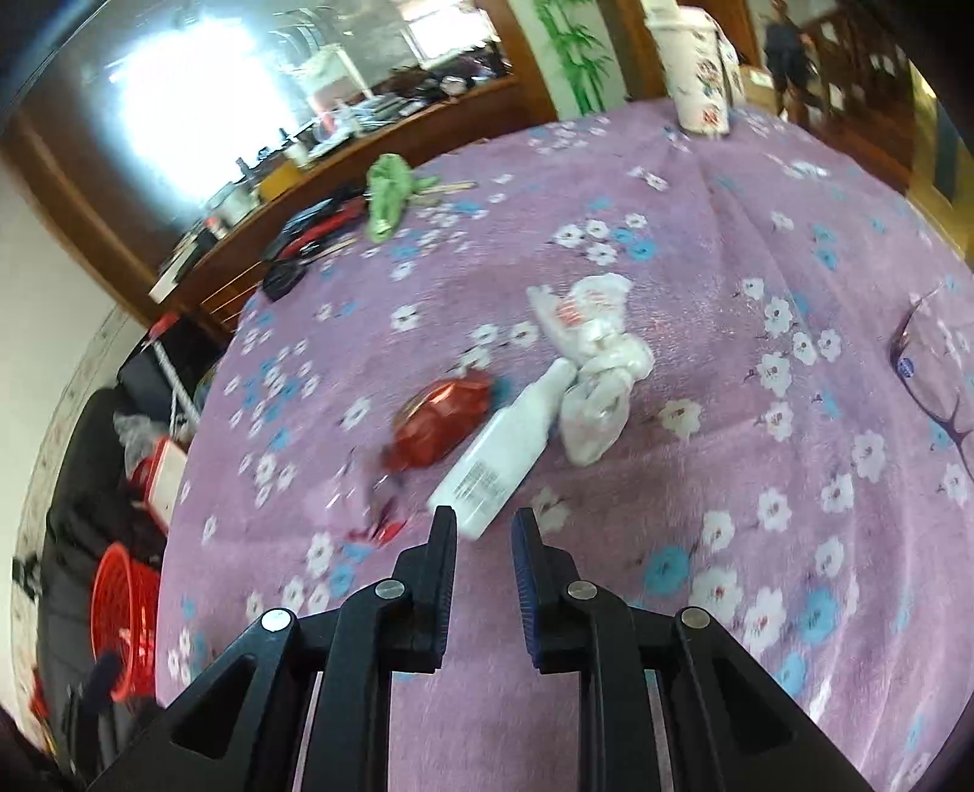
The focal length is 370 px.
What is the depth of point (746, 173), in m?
0.24
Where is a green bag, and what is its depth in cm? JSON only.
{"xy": [390, 192], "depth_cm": 41.6}
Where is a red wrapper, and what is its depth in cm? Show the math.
Pixel: (442, 421)
Endpoints: (416, 395), (458, 445)
Size in pixels = sqrt((458 - 416)**2 + (445 - 395)**2) = 65 px
Actual size ~ 3.5 cm
Distance from the camera = focal length * actual size / size in pixels = 370 * 3.5 / 65 = 19.9 cm
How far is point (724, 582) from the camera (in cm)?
12.2
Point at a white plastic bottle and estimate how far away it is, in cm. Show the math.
Pixel: (506, 445)
Endpoints: (485, 425), (534, 463)
Size in pixels = sqrt((534 - 485)**2 + (463 - 425)**2) = 62 px
Actual size ~ 2.9 cm
Distance from the camera = focal length * actual size / size in pixels = 370 * 2.9 / 62 = 17.3 cm
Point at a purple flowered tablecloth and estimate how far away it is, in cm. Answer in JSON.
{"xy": [761, 610], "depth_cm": 10.8}
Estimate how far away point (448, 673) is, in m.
0.15
